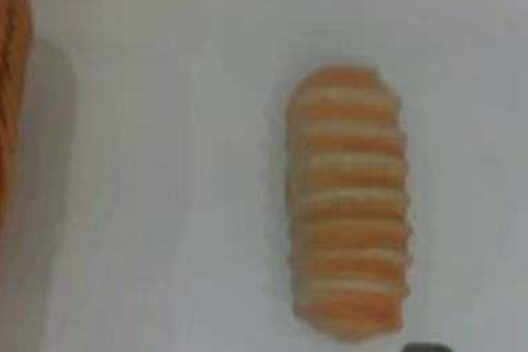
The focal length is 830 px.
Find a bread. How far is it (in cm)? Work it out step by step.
Pixel: (348, 202)
Edges: (342, 67), (354, 339)
Span in the image = sqrt((354 - 342)^2 + (339 - 67)^2) = 272 px
Actual span ≈ 14.1 cm
Distance = focal length * actual span / span in the image = 830 * 14.1 / 272 = 43.0 cm
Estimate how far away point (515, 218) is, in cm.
45.5
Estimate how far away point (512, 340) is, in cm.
43.8
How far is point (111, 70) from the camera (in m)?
0.460
